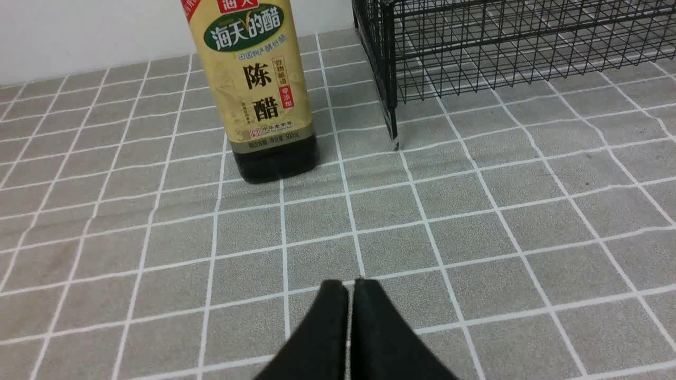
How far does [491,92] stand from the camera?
42.7 centimetres

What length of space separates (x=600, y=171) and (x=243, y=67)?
0.255 meters

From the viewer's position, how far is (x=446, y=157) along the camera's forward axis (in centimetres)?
36.8

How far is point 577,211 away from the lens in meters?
0.313

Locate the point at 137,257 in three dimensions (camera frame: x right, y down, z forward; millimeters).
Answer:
(-137, 42, 325)

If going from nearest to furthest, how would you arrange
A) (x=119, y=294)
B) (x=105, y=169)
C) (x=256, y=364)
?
1. (x=256, y=364)
2. (x=119, y=294)
3. (x=105, y=169)

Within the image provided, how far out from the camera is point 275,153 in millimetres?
352

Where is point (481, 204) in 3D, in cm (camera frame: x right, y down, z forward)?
(9.7, 0.6, 32.6)

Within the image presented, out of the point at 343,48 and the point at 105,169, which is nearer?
the point at 105,169

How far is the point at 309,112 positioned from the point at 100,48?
0.328 metres

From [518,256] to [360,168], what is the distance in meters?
0.135

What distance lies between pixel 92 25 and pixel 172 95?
0.132 metres

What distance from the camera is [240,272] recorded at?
1.002 ft

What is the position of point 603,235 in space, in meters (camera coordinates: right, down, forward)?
(0.163, 0.024, 0.296)

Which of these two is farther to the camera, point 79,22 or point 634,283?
point 79,22

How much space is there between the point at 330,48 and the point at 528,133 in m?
0.246

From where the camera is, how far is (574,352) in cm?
24.3

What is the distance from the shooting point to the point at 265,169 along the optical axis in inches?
14.14

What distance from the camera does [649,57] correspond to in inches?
17.31

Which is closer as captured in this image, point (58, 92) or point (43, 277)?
point (43, 277)

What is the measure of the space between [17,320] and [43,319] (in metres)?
0.017

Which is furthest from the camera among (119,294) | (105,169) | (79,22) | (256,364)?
(79,22)

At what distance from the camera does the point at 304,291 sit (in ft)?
0.948
